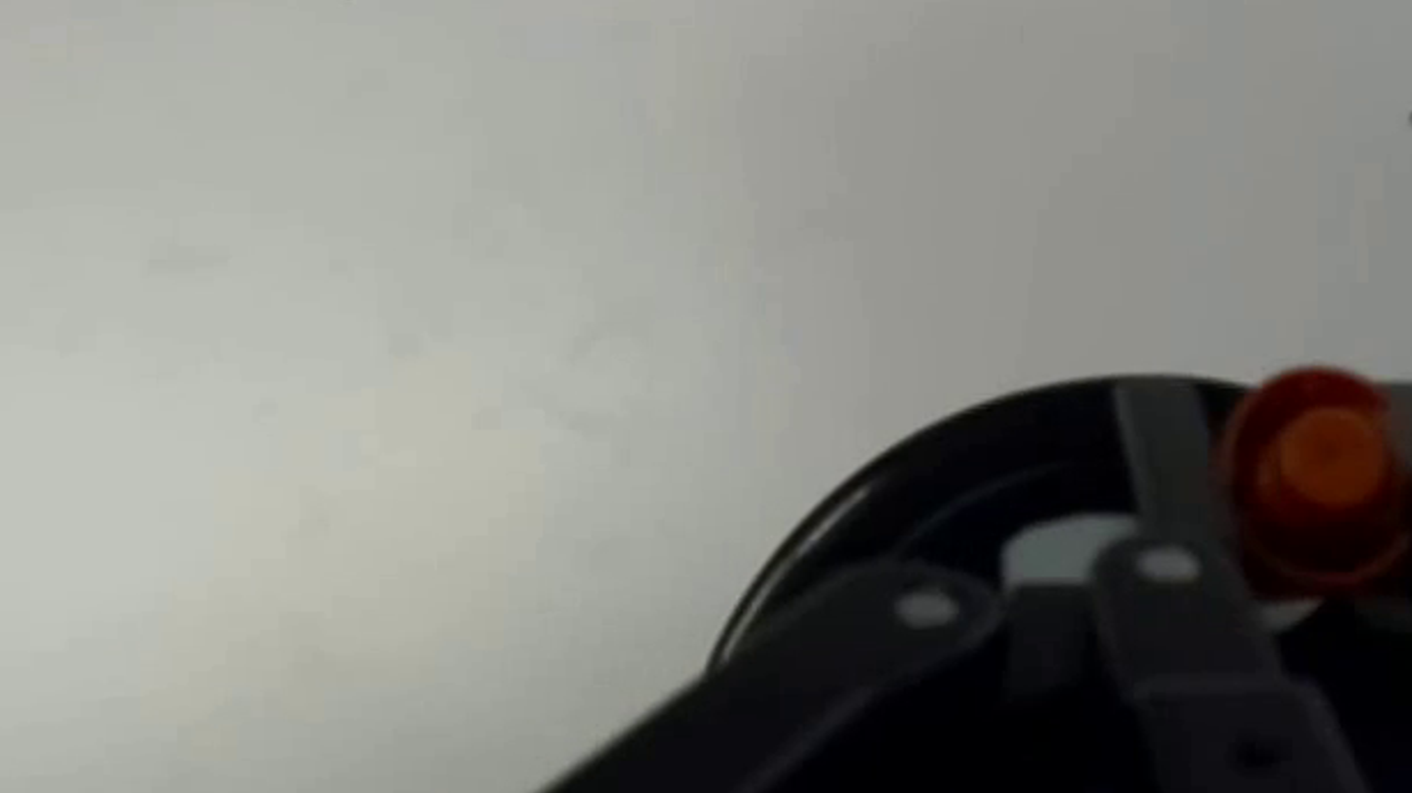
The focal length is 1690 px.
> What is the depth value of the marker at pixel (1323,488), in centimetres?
~14.3 cm
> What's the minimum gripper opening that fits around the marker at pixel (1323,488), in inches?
~0.6 in
